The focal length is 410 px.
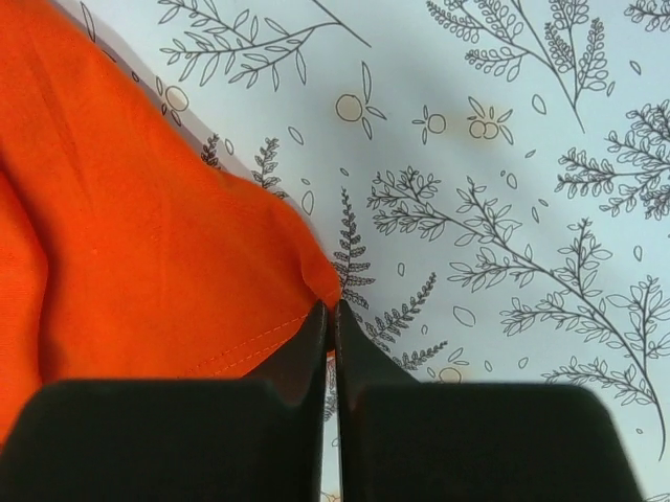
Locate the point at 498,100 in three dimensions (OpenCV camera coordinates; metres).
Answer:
(0.050, -0.047, 0.124)

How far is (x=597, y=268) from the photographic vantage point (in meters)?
0.139

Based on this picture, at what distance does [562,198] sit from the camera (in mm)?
132

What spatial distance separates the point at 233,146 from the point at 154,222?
39 mm

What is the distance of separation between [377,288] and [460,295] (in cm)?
3.0

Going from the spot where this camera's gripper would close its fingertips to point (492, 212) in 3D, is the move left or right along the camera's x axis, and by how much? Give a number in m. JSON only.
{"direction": "right", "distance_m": 0.053}

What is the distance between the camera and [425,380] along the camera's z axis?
0.529 feet

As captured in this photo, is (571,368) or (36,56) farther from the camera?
(571,368)

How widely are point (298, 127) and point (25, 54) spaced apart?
0.086m

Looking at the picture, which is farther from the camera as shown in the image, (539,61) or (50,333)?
(50,333)

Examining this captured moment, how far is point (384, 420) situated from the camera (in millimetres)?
32

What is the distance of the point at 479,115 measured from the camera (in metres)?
0.126

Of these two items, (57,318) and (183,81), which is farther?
(57,318)

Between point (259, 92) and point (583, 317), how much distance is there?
0.136m

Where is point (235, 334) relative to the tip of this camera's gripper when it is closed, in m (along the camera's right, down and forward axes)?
(-0.037, 0.011, 0.007)

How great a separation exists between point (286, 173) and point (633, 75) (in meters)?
0.108

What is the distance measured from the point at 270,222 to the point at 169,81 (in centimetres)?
5.5

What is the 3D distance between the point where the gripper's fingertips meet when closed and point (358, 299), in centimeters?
1.1

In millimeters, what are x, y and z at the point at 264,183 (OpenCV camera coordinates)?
(-24, -24, 140)

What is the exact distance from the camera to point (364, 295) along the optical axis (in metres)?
0.151

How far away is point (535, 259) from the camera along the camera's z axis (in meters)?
0.140

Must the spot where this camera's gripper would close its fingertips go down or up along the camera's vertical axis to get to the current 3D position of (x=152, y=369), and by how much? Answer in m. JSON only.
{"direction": "down", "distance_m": 0.026}

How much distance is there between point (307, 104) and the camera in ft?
0.425

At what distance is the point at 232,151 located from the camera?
0.137 m

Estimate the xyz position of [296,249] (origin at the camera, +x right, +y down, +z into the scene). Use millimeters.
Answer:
(-13, -2, 143)
